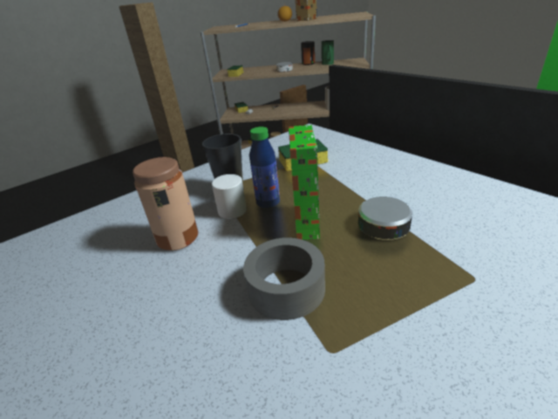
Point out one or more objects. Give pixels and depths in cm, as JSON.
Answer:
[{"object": "can", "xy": [384, 217], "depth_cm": 53.7}, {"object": "cup", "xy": [224, 156], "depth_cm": 64.6}, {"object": "bottle", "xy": [263, 168], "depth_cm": 61.2}]

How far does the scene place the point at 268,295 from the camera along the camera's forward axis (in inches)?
16.28

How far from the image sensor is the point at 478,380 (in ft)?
1.145

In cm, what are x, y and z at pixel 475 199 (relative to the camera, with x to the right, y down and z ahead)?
(35.7, -1.8, 61.8)

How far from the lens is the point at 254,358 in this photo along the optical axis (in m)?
0.392

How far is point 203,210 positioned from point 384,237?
1.130 ft

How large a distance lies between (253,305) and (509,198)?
0.497 meters

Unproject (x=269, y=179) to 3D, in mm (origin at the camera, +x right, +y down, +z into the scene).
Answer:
(-17, -55, 626)

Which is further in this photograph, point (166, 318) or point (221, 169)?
point (221, 169)

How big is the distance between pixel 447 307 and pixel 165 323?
362mm

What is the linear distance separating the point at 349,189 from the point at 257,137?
22.0 centimetres

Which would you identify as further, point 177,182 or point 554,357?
point 177,182

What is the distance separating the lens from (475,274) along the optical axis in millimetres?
468

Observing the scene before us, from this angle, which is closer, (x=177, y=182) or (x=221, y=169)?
(x=177, y=182)

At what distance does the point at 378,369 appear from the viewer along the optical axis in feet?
1.206

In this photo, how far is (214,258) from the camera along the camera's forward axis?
546mm

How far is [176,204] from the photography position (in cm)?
52.8

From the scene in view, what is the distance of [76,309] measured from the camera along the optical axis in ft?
1.579
